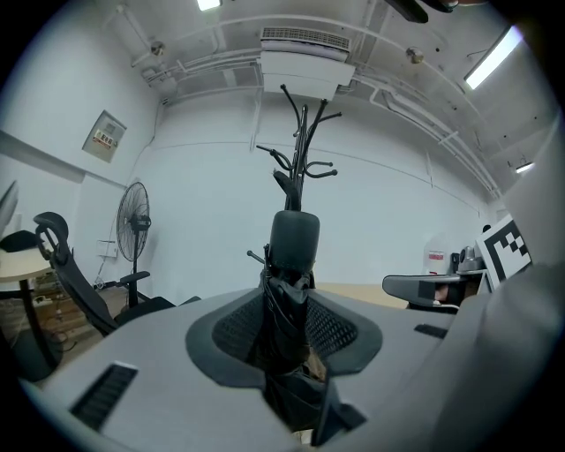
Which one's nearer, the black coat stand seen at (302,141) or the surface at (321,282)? The black coat stand seen at (302,141), it seems.
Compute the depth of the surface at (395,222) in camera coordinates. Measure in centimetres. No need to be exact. About 151 cm from the camera.
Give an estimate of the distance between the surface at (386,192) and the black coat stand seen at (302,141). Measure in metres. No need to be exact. About 1.72 m apart.
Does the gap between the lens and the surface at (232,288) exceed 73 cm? yes
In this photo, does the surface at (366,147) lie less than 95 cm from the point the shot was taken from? no
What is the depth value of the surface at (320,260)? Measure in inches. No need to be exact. About 55 in.
